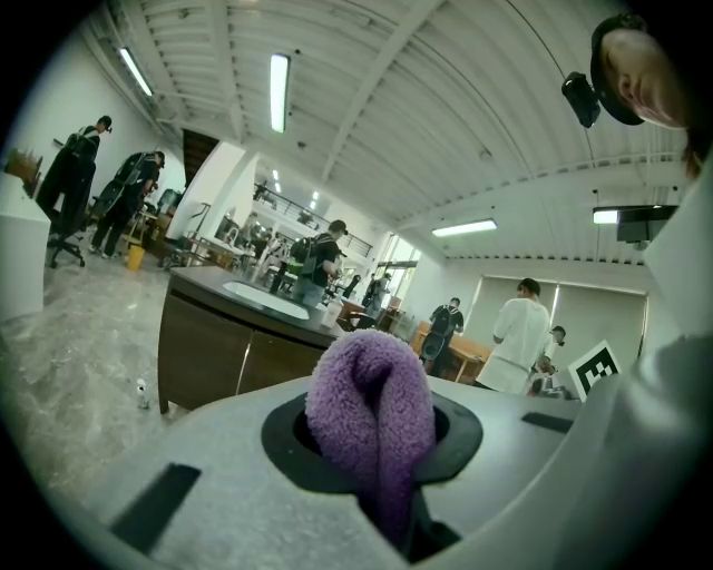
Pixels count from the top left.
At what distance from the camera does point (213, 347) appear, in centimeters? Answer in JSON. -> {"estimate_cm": 52.4}
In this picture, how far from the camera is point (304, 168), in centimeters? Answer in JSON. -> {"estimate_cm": 285.7}
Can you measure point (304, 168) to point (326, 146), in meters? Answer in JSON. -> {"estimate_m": 0.807}
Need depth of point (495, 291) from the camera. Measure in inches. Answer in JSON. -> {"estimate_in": 130.3}
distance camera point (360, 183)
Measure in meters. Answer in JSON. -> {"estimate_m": 3.017}
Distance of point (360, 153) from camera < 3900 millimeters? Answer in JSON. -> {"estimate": true}
